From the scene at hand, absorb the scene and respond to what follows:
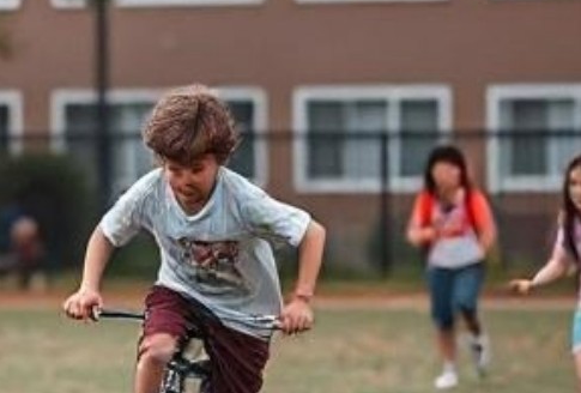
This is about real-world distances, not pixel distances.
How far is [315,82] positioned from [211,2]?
2.26m

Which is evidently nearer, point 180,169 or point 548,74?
point 180,169

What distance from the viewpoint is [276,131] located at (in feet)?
159

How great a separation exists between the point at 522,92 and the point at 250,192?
3793 centimetres

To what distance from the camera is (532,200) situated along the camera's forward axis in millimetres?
42224

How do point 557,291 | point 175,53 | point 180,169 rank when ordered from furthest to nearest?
point 175,53 → point 557,291 → point 180,169

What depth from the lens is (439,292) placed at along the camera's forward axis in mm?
20077

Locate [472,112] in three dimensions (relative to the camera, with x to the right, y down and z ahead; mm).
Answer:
(3018, -1401, 47784)

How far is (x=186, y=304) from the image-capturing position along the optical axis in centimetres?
1015

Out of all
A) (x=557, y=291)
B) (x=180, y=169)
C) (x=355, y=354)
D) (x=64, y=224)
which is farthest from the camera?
(x=64, y=224)

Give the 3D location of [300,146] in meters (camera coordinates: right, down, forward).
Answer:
(0.16, -0.81, 46.84)

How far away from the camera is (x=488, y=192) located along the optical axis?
40.9 meters

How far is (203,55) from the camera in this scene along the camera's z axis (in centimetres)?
4895

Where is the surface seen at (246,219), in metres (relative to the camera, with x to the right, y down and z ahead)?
(-0.15, 0.08, 10.03)

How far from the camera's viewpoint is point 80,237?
40.9 m

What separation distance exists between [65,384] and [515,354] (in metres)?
4.84

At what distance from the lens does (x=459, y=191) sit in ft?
65.5

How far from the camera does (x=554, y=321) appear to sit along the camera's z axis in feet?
96.2

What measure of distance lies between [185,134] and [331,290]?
87.5 ft

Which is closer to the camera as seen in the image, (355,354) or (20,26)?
(355,354)

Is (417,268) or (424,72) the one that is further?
(424,72)

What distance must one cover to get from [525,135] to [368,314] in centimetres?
578

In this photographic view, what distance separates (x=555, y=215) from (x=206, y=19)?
30.6ft
